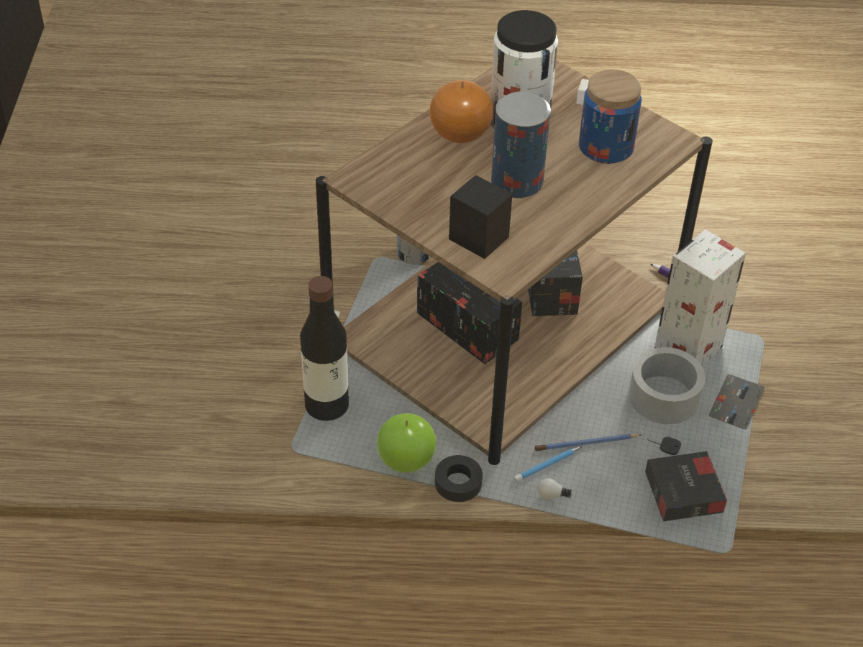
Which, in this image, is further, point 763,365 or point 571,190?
point 763,365

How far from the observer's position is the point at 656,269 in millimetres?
2105

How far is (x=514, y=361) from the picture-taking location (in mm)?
1964

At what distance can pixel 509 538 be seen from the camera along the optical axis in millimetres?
2907

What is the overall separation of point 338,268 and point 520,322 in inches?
12.13

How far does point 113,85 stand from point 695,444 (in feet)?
3.874

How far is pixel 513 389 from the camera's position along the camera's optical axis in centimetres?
192.8

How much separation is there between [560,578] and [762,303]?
3.195 ft

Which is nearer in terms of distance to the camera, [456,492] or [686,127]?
[456,492]

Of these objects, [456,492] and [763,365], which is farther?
[763,365]

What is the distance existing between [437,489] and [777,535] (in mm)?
440

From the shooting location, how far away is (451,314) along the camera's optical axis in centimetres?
195.5

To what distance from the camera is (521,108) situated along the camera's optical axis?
168.6 cm

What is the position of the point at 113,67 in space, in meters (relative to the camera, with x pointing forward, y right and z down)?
(2.434, -0.551, -0.445)

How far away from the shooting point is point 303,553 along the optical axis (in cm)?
287.1

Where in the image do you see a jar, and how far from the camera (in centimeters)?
[523,56], 173.8 centimeters

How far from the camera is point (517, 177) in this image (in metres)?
1.728

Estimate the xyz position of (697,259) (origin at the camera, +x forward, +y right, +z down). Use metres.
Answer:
(1.859, 0.353, -0.085)
